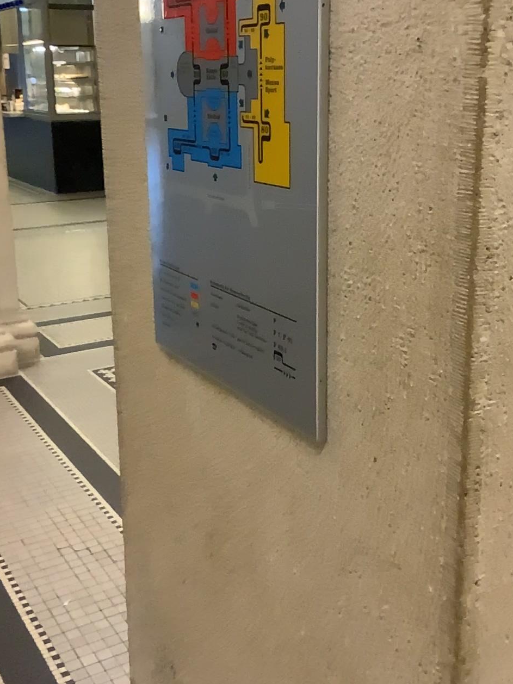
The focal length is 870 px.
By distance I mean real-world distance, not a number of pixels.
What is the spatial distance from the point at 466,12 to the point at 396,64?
0.09 m

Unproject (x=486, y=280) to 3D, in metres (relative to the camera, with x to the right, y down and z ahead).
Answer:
(0.19, -0.05, 0.73)

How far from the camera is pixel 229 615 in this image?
1.26 m

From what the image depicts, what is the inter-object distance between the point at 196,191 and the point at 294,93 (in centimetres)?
26

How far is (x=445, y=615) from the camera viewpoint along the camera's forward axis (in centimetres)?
83

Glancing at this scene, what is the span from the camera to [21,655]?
2444 mm

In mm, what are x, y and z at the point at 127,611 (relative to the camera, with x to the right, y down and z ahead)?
(-242, 504, 1674)

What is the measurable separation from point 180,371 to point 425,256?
1.86ft

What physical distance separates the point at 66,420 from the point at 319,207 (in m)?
3.33

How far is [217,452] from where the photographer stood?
1196mm

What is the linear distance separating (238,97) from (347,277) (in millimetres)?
263

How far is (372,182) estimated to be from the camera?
0.81 m

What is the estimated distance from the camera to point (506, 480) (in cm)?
81

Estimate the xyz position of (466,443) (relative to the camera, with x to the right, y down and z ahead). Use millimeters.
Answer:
(184, 89, 775)

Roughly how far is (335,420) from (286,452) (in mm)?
124

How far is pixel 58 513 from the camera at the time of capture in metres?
3.22

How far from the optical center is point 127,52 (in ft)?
4.16

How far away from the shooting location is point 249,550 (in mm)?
1166
